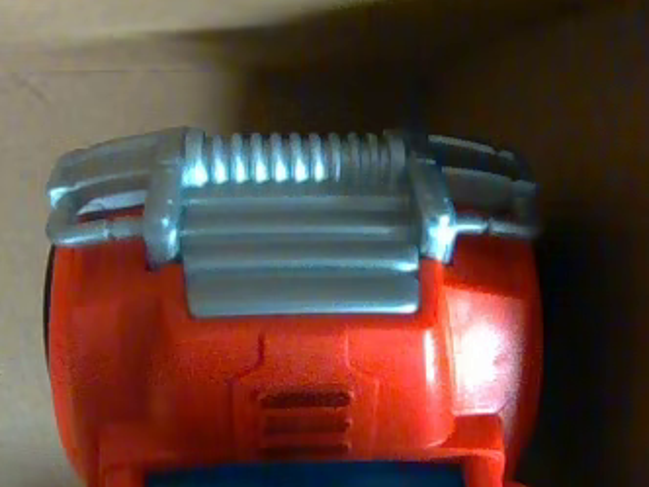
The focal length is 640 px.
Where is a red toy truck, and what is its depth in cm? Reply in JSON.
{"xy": [294, 290], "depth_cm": 6.4}
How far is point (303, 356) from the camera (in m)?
0.063
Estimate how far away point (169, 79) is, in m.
0.129
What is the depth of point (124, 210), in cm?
7.1
